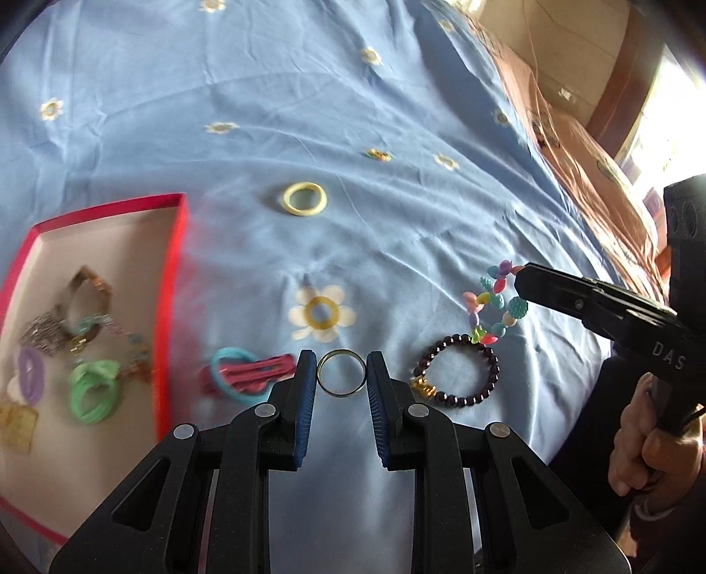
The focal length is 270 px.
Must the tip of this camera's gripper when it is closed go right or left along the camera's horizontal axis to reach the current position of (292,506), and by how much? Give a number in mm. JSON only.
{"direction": "left", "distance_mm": 25}

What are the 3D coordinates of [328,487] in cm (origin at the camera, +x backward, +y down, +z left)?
(-11.8, 10.5, 0.7)

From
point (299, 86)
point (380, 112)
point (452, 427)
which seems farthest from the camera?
point (380, 112)

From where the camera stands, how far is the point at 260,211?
0.23m

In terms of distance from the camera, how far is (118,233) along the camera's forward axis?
0.19m

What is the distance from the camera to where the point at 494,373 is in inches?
6.85

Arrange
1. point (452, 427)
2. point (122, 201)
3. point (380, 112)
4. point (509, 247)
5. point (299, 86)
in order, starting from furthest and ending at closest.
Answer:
point (380, 112) → point (299, 86) → point (509, 247) → point (122, 201) → point (452, 427)

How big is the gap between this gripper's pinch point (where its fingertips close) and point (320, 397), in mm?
38

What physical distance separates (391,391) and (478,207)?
0.973 ft

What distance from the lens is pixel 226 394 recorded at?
129mm

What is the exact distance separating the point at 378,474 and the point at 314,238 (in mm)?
185

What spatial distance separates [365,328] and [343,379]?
0.04 meters

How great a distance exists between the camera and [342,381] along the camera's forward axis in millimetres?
162

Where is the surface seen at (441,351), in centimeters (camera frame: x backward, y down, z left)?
(-18.3, 4.4, -7.2)

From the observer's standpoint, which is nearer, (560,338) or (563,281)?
(563,281)

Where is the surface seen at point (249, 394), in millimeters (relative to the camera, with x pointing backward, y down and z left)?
(-138, 58, 51)

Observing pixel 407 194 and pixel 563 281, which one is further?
pixel 407 194

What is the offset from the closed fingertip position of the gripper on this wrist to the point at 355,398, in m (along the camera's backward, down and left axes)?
(-0.024, 0.030, -0.009)

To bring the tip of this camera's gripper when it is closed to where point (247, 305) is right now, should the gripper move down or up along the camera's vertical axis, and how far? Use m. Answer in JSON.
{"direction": "up", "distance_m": 0.025}

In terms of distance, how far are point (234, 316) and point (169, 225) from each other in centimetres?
11.5

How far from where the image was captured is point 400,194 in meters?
0.27

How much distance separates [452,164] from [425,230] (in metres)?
0.20

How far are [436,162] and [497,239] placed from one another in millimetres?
161

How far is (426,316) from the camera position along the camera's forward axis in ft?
0.66

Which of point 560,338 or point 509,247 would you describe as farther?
point 509,247

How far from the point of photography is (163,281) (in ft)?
0.50

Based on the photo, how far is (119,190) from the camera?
214 mm
